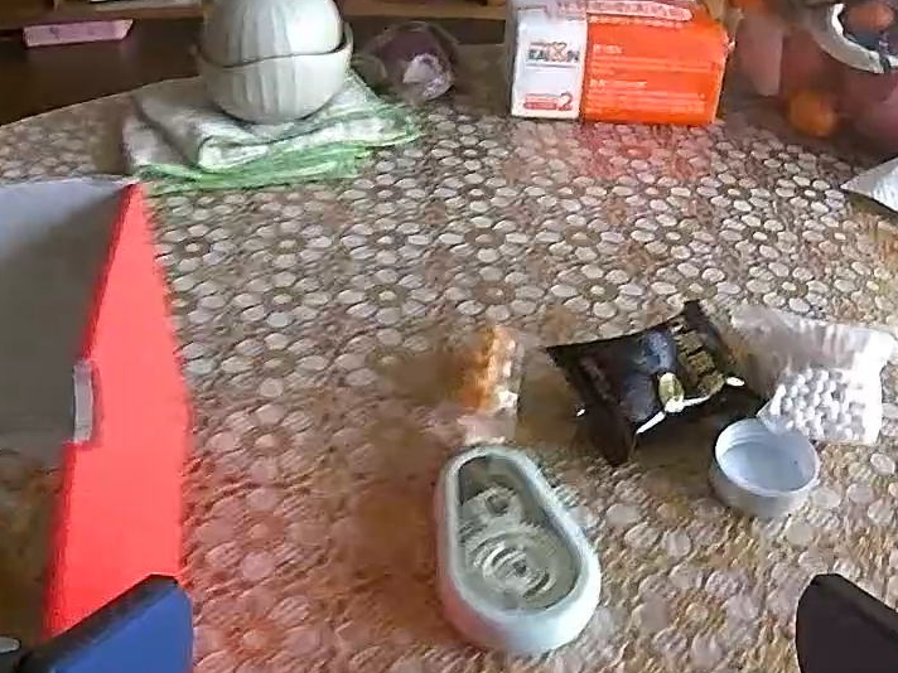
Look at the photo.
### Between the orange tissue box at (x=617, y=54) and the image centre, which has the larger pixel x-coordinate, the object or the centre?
the object

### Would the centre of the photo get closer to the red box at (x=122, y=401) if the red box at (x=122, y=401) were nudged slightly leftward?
no

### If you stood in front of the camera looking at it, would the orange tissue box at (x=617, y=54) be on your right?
no

